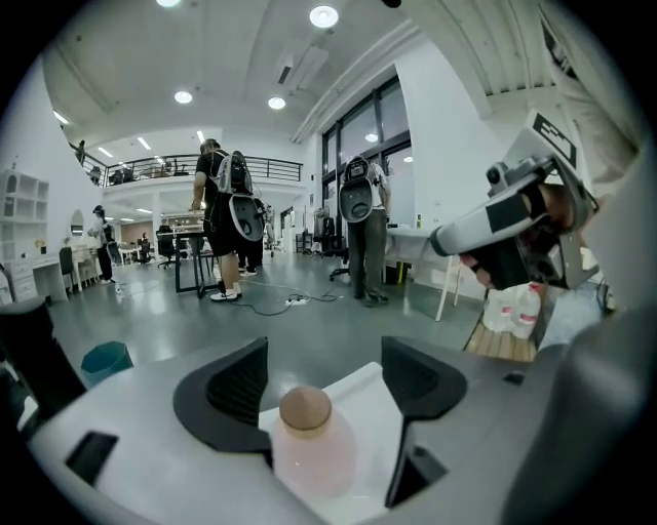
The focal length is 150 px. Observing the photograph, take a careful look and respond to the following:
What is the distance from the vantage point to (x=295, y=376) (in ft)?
2.220

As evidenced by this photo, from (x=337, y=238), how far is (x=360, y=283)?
321.0cm

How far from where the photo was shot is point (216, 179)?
1167 millimetres

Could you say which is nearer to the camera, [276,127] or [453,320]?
[453,320]

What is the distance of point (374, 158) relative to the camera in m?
3.315

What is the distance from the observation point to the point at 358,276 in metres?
1.709

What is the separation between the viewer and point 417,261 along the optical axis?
1.615 meters

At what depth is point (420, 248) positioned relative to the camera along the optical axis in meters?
1.575

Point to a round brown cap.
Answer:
[305, 408]

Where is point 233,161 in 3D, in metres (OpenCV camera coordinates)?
(-0.895, -0.959, 1.185)

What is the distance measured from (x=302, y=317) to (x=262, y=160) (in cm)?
641.4

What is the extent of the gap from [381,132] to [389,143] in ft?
1.685

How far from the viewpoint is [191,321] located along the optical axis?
1044mm

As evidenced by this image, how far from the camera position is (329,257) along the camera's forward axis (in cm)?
486.8

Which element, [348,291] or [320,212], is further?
[320,212]

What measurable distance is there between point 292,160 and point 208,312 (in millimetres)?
6587

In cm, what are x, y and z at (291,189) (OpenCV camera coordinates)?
(-150.5, -298.5, 588.1)

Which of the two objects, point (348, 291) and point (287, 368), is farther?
point (348, 291)
